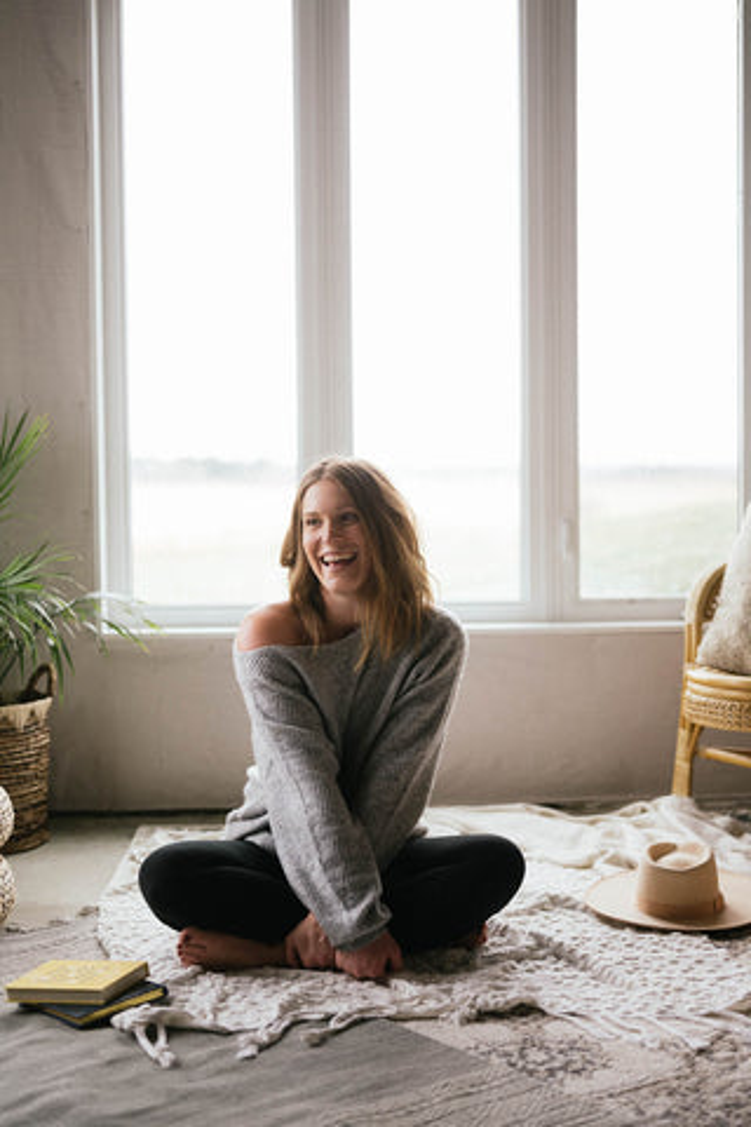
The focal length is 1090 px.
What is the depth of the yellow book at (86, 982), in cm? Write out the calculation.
Edge pixels: (11, 981), (145, 979)
True span ≈ 20.3 cm
Span in the image = √((145 − 11)² + (981 − 979)²) = 134 px
Depth = focal length × true span ÷ span in the image = 1090 × 20.3 ÷ 134 = 165.1 cm
